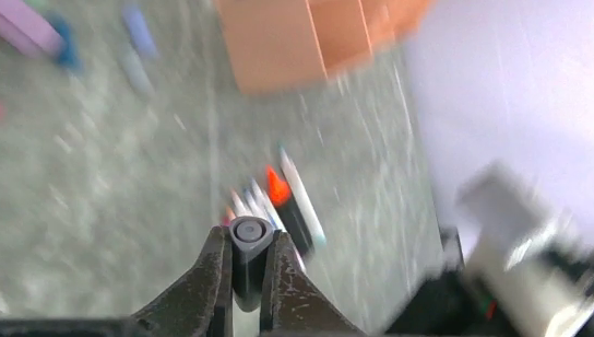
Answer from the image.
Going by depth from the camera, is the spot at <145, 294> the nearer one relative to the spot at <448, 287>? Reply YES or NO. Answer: NO
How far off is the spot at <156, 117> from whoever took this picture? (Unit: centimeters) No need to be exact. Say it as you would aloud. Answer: Thirty-four centimetres
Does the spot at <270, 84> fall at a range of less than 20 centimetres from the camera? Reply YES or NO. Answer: NO
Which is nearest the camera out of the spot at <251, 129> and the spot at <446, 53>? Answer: The spot at <251, 129>
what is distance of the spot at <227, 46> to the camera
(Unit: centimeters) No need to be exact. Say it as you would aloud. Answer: Forty centimetres
